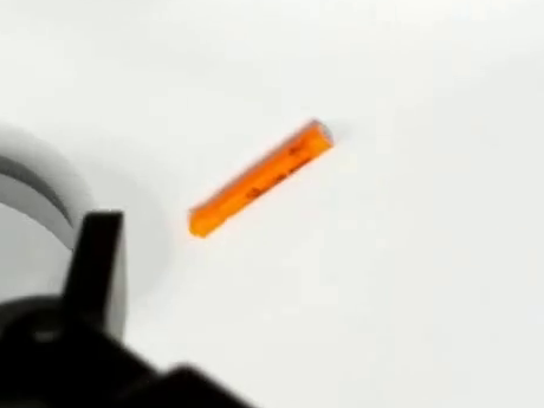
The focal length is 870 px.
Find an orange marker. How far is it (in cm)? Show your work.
Location: (310, 142)
Edge pixels: (189, 227), (327, 129)
Size in the image = sqrt((327 - 189)^2 + (227 - 129)^2) = 169 px
Actual size ≈ 11.6 cm
Depth = focal length * actual size / size in the image = 870 * 11.6 / 169 = 59.7 cm
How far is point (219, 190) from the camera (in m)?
0.60
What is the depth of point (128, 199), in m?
0.61
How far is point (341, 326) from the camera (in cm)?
66.5
